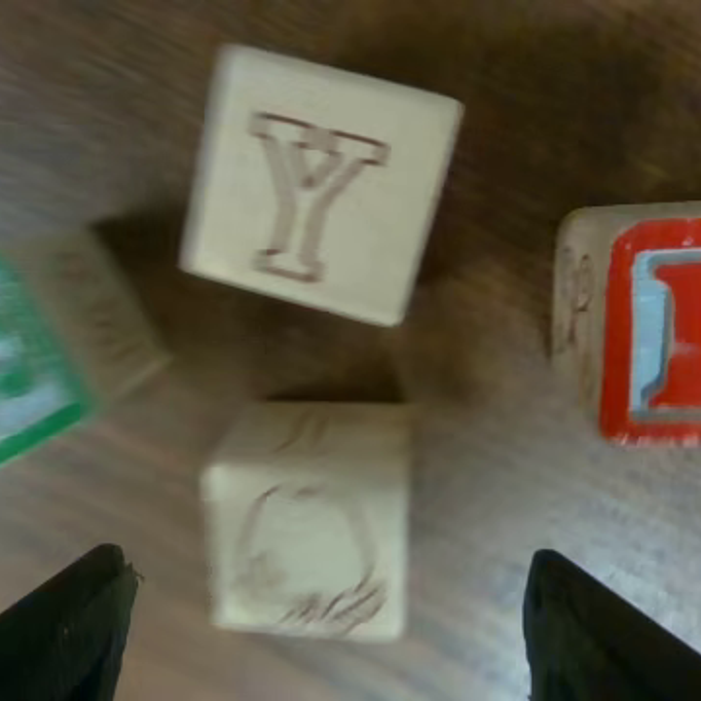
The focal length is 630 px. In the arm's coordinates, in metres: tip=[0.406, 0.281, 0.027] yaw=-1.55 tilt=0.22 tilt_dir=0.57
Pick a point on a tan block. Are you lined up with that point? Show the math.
Tan block: at (310, 470)
Spot straight below the gripper: (324, 572)
Error right in the image ≈ -0.002 m
Error up in the image ≈ 0.017 m
Image right, in the arm's axes = (cos(yaw), sin(yaw)) = (cos(-1.55), sin(-1.55)) = (0.021, -1.000)
Image up, in the arm's axes = (-sin(yaw), cos(yaw)) = (1.000, 0.021)
Move = error right × image right + error up × image up = -0.002 × (0.021, -1.000) + 0.017 × (1.000, 0.021) = (0.017, 0.002) m
Target = tip + move = (0.406, 0.281) + (0.017, 0.002) = (0.423, 0.283) m
Length of the move = √(0.017² + 0.002²) = 0.017 m
Lined up (within 0.02 m)? 0.017 < 0.02, so yes
